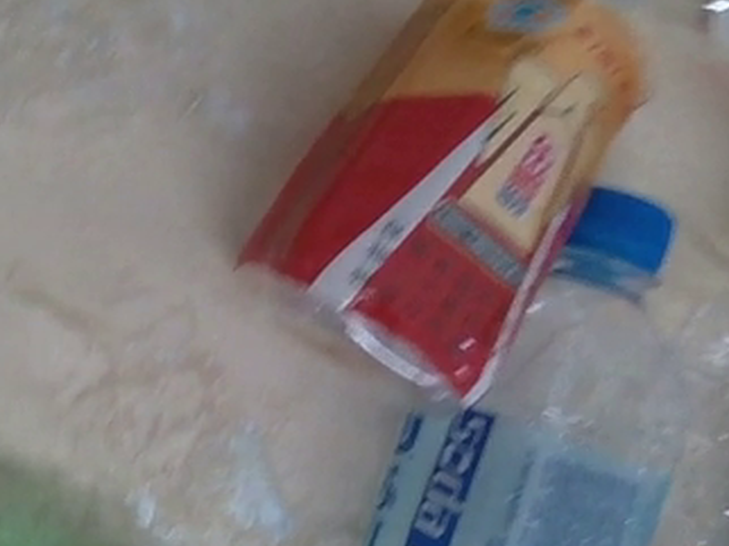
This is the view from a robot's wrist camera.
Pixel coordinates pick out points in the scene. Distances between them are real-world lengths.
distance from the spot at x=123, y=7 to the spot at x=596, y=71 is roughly eleven centimetres
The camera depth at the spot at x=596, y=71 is twenty centimetres.
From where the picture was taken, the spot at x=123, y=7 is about twenty-one centimetres away.
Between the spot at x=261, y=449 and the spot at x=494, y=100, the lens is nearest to the spot at x=494, y=100.
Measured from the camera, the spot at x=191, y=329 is twenty-two centimetres away.
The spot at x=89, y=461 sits twenty-one centimetres from the camera.
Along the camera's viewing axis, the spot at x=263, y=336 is twenty-three centimetres out.
